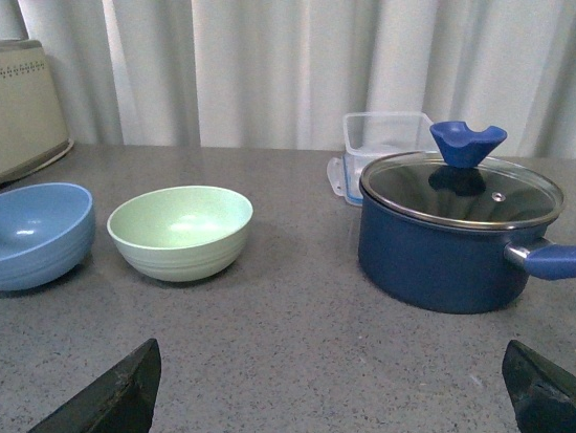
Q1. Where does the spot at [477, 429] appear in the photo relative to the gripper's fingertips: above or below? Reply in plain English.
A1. The spot at [477, 429] appears below the gripper's fingertips in the photo.

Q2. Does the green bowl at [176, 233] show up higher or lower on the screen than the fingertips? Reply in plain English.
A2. In the frame, the green bowl at [176, 233] appears higher than the fingertips.

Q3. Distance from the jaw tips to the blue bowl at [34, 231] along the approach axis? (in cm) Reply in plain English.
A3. Roughly 31.7 cm ahead of the tips.

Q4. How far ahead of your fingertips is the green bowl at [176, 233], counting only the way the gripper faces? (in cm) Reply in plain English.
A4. The green bowl at [176, 233] is 32.7 cm ahead.

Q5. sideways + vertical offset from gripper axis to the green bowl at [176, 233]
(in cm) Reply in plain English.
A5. Go 13.1 cm to the left and 13.4 cm down.

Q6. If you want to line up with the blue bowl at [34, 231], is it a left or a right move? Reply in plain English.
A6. Confirmed: left.

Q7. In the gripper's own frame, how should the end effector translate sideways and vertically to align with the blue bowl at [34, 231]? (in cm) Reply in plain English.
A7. In the end effector's frame, pointing the fingers straight at the blue bowl at [34, 231] calls for a shift of 28.0 cm to the left and 12.7 cm down.

